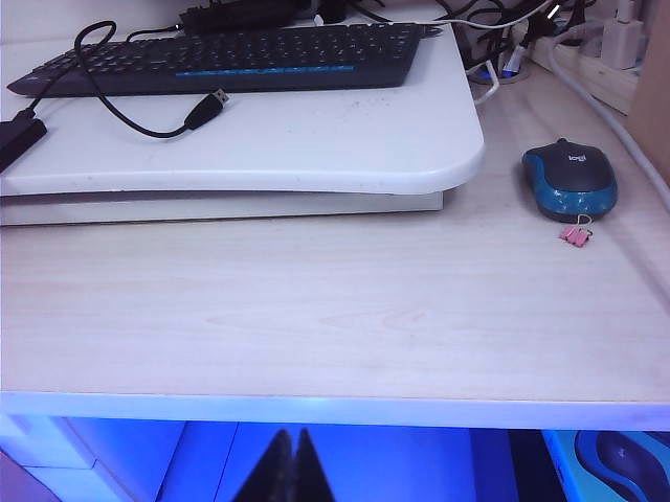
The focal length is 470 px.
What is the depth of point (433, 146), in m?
0.338
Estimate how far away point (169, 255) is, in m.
0.369
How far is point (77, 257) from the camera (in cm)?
38.2
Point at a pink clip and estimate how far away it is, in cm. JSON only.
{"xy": [575, 233], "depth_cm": 33.2}
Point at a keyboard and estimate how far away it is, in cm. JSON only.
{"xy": [241, 56], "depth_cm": 48.4}
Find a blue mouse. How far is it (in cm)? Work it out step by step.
Pixel: (570, 178)
Endpoints: (534, 195), (611, 167)
Size in the image = sqrt((611 - 534)^2 + (195 - 167)^2) = 82 px
Real size: about 5.7 cm
Distance = focal length * real size / size in the image = 470 * 5.7 / 82 = 32.7 cm
